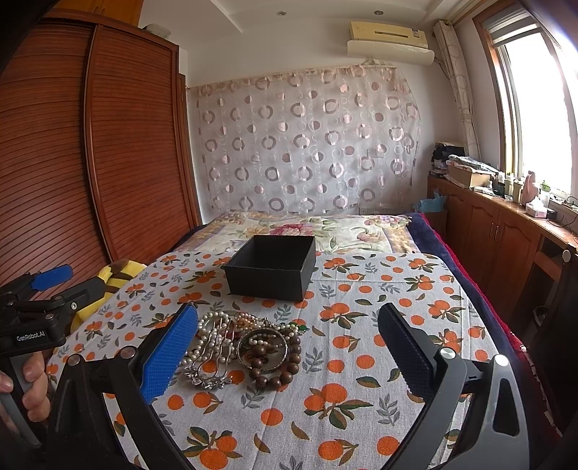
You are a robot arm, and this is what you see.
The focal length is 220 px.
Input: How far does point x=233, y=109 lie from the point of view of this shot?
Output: 1.97 m
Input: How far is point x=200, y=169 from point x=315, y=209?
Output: 1.37 m
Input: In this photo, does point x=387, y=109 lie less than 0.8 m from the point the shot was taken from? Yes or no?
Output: no
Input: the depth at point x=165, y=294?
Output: 0.38 m
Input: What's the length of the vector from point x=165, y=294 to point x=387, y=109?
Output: 2.29 m
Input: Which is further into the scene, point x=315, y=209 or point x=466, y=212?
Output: point x=315, y=209
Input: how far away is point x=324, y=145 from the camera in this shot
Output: 2.01 m
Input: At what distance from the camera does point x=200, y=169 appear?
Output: 2.28 m
